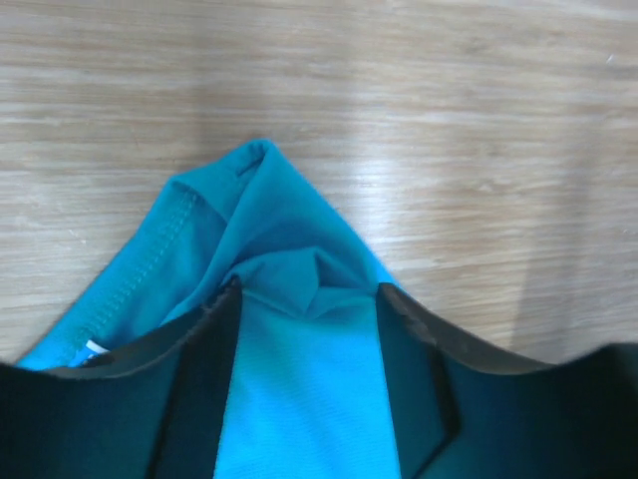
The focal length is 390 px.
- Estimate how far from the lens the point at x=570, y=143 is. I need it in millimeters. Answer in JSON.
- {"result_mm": 178}
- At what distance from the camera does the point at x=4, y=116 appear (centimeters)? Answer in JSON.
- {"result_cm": 12.0}
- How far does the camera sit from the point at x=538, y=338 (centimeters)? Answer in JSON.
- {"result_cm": 21.5}
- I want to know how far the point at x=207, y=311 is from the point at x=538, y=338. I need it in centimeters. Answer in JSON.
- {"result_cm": 18.9}
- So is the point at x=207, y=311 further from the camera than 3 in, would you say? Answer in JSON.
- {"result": true}
